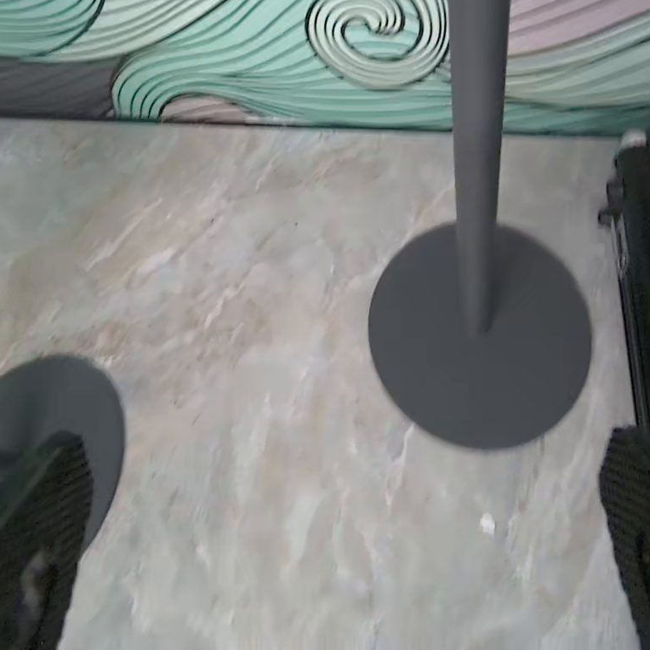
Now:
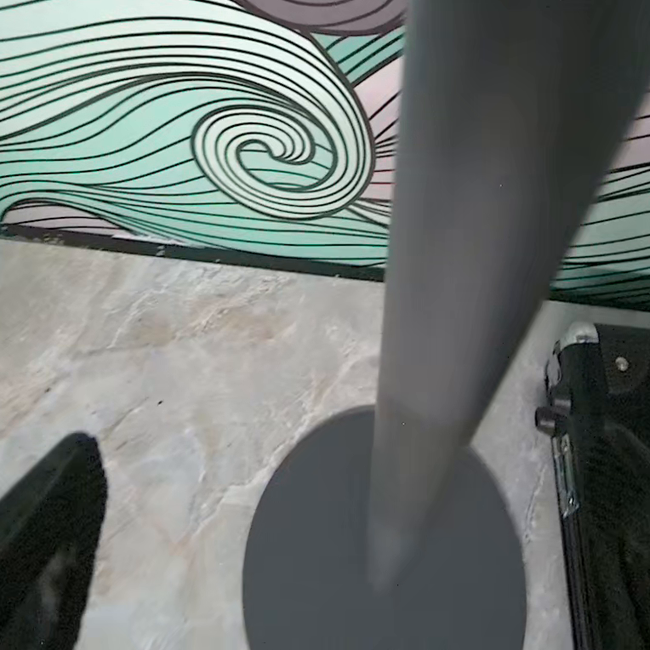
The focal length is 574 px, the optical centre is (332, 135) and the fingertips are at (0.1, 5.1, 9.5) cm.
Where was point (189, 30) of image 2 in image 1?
out of view
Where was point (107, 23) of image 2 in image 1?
out of view
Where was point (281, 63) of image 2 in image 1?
out of view
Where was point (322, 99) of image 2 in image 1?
out of view
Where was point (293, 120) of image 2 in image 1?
out of view
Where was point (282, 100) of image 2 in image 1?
out of view
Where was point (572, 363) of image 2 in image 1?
[624, 163]
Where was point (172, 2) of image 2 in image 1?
out of view
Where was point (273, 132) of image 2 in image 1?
[370, 6]
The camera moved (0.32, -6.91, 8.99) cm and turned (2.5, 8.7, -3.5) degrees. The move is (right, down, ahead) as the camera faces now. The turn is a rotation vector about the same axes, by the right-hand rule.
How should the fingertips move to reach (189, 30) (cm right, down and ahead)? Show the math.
In image 1: out of view, so can't triangulate
Estimated depth ≈ 29.9 cm
Right of the camera ≈ -7.5 cm
Down from the camera ≈ -5.1 cm
From the fingertips = (right, down, depth) - fingertips = (-7.5, -5.1, 29.9) - (0.1, 5.1, 9.5) = (-7.6, -10.2, 20.4) cm
If I closed now, would that point be between the fingertips? no
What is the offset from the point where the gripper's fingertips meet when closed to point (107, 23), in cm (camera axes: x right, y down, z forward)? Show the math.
In image 1: out of view, so can't triangulate
Estimated depth ≈ 30.7 cm
Right of the camera ≈ -12.1 cm
Down from the camera ≈ -5.6 cm
From the fingertips = (right, down, depth) - fingertips = (-12.1, -5.6, 30.7) - (0.1, 5.1, 9.5) = (-12.2, -10.7, 21.2) cm
If I closed now, would that point be between the fingertips? no
